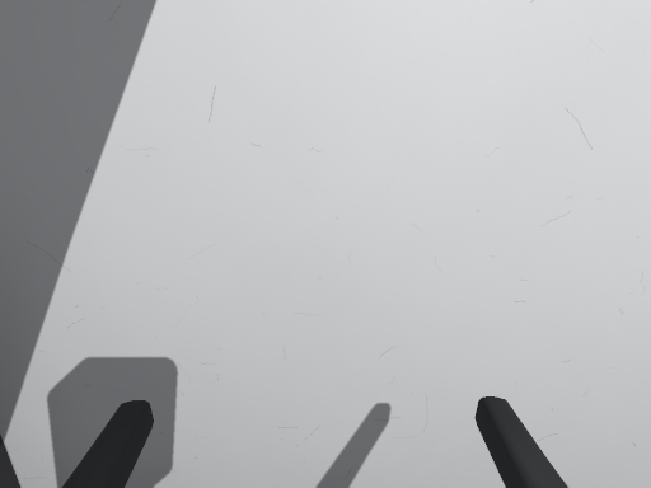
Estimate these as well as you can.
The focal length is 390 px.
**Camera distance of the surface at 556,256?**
approx. 12.8 cm

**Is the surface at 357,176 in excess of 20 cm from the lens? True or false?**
false

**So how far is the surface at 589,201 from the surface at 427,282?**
approx. 5.5 cm

